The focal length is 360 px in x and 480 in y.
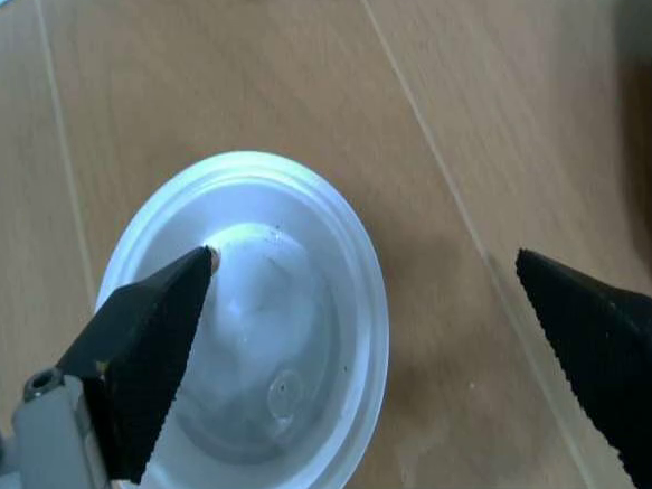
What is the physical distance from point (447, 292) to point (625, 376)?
5.7cm

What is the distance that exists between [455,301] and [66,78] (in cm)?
17.3

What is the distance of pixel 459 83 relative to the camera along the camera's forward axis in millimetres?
156

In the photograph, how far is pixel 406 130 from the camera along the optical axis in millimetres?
149

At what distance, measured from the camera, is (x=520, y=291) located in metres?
0.132

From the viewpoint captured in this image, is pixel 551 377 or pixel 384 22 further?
pixel 384 22

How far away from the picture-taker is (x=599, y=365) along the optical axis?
8.8cm

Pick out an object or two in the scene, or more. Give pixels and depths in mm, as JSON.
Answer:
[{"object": "disc", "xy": [262, 339], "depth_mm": 137}]

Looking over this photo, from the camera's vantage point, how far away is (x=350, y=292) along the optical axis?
0.123 meters

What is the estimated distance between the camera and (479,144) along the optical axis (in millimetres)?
148

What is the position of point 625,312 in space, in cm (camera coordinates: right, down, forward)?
(6.9, 1.2, 8.1)

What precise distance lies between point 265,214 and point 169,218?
33 mm

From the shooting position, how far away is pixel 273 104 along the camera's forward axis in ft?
0.494

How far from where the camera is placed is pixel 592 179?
145 millimetres

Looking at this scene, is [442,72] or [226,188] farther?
[442,72]

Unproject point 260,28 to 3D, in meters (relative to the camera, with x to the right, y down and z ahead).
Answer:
(-0.029, -0.072, 0.161)

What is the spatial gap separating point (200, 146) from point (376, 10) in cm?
9.1
